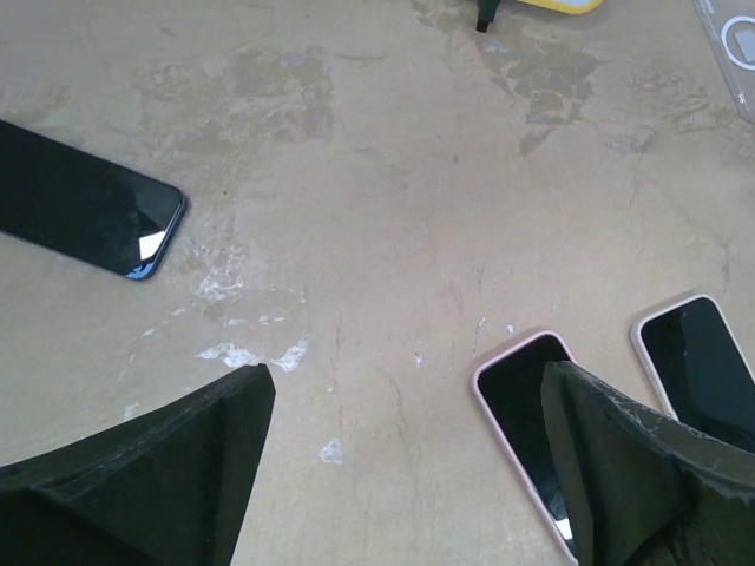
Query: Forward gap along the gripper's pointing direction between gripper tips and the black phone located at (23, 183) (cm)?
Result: Approx. 19.9 centimetres.
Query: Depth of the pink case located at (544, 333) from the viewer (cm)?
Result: Approx. 36.3 centimetres.
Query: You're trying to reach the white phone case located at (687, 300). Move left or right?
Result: Right.
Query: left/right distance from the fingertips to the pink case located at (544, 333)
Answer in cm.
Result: Right: 8.5 centimetres.
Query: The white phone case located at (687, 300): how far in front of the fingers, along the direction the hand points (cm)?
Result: Approx. 17.4 centimetres.
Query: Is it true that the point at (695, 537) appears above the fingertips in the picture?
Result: No.
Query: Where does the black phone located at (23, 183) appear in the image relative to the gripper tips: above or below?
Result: Above.
